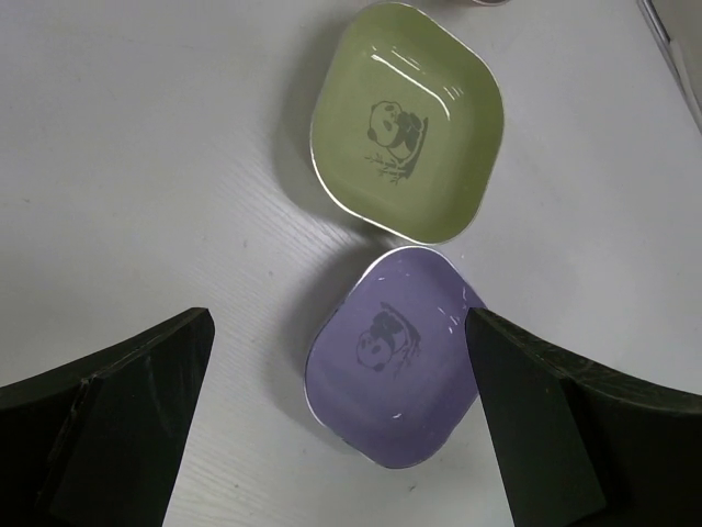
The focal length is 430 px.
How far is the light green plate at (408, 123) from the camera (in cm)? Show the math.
True size ≈ 13.8 cm
Edge pixels: (373, 223), (444, 30)
Size in pixels = √((444 - 373)² + (223 - 30)²) = 206 px
Distance = focal length · true size / size in pixels = 430 · 13.8 / 206 = 28.8 cm
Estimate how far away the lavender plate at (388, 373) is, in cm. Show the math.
True size ≈ 14.6 cm
Edge pixels: (343, 439), (462, 279)
Size in pixels = √((462 - 343)² + (439 - 279)²) = 199 px
Distance = focal length · true size / size in pixels = 430 · 14.6 / 199 = 31.5 cm
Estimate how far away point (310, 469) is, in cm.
31.4
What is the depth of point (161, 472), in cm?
11.2
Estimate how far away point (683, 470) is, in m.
0.055
